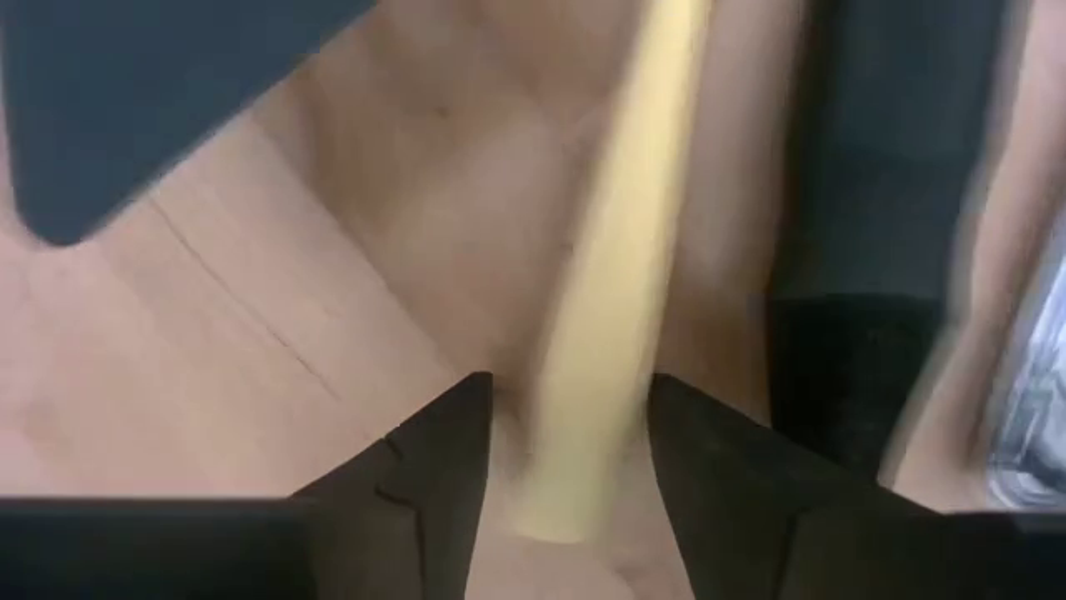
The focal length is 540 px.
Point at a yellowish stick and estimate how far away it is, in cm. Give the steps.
Pixel: (590, 384)
Opposite edges: (573, 255), (666, 281)
Apparent span = √((666 − 573)² + (281 − 255)²) = 97 px
Real span ≈ 1.7 cm
Depth = focal length × real span / apparent span = 540 × 1.7 / 97 = 9.5 cm
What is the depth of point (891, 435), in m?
0.089
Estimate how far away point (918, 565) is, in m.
0.042
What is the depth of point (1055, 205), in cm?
8.9
